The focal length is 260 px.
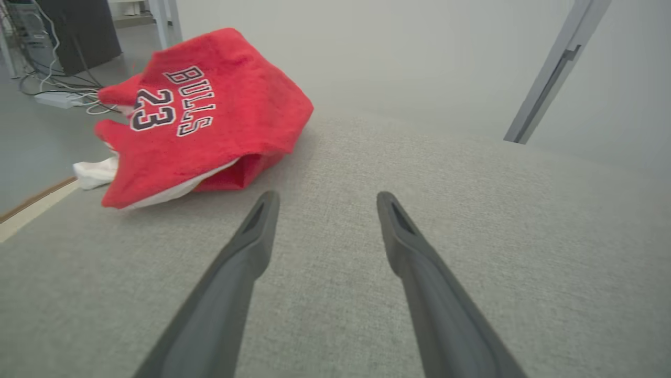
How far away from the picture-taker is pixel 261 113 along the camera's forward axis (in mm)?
190

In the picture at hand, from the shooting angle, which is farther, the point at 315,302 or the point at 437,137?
the point at 437,137

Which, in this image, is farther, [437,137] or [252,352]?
[437,137]

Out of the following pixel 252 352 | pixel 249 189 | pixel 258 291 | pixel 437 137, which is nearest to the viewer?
pixel 252 352

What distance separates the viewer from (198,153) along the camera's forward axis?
0.600 feet

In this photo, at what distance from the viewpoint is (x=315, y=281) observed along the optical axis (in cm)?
17.9

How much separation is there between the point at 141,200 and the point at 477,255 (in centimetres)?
26.4

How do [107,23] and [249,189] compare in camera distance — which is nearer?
[249,189]

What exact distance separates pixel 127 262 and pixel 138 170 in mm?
67

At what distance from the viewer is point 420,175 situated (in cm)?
28.3

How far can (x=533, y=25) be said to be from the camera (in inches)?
21.11

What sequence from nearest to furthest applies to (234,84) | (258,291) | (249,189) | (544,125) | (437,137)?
(258,291) → (234,84) → (249,189) → (437,137) → (544,125)

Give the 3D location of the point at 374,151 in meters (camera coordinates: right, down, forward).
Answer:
(0.049, -0.037, 0.319)

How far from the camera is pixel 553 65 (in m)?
0.57

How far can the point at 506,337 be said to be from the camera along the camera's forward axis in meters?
0.16

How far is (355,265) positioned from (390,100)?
1.996 feet

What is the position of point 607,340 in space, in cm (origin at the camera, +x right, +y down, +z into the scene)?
(18.5, 10.7, 16.0)

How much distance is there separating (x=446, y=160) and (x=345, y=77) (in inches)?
19.00

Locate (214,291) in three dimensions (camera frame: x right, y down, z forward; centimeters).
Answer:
(-3.1, 2.8, 6.5)

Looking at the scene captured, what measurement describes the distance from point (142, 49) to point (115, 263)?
2.41m

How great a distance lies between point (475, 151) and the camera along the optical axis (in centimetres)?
34.5

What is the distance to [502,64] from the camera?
1.945 ft

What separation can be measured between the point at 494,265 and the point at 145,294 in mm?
251
